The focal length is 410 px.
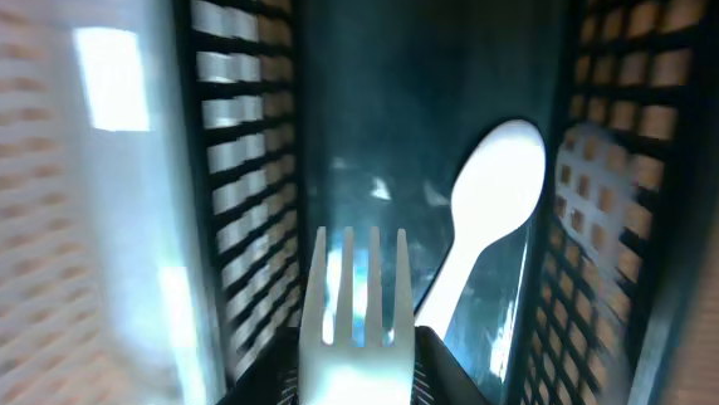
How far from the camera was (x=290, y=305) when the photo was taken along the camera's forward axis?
0.182 meters

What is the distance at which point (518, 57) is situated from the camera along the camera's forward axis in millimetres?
160

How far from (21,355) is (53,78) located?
0.416 ft

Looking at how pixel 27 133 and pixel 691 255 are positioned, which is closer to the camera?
pixel 691 255

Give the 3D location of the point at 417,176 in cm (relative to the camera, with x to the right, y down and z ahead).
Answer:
(2.5, -1.1, 17.8)

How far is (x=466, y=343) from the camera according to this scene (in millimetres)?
200

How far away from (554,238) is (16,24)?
0.782ft

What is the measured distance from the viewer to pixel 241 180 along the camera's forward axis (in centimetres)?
12.9

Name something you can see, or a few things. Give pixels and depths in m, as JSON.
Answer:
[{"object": "white fork", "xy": [355, 377], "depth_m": 0.088}, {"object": "white spoon", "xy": [489, 204], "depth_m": 0.172}]

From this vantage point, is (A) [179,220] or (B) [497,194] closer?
(B) [497,194]

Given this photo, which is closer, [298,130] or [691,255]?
[691,255]

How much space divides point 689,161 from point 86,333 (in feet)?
0.864

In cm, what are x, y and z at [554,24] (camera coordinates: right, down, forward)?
(7.3, -6.7, 15.4)

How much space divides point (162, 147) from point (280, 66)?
3.29 inches

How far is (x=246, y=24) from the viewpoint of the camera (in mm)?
124

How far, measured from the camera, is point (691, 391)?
0.640 feet

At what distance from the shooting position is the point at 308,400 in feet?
0.292

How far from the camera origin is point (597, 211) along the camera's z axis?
0.421 ft
